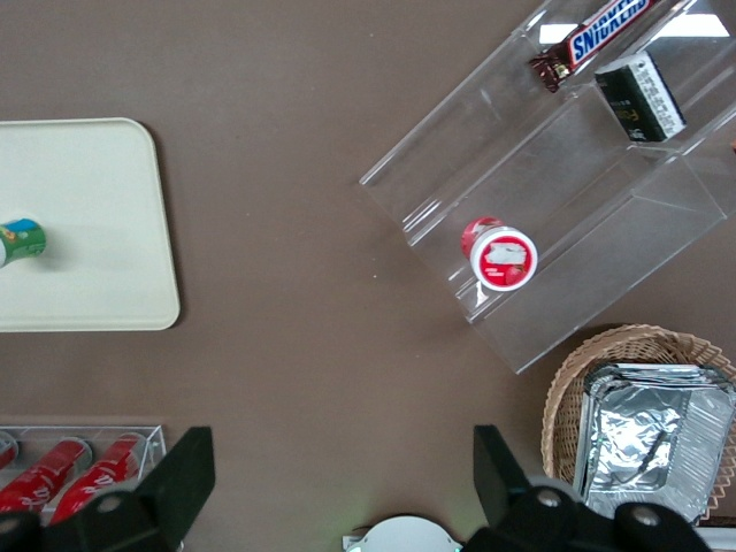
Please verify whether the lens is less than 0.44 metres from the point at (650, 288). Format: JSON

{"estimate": false}

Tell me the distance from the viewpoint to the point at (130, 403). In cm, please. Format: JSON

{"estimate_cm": 63}

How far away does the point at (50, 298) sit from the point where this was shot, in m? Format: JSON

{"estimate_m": 0.58}

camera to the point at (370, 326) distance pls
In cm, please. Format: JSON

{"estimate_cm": 58}

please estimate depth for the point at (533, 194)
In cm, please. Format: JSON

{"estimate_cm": 45}

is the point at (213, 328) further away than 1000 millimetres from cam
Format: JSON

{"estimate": false}

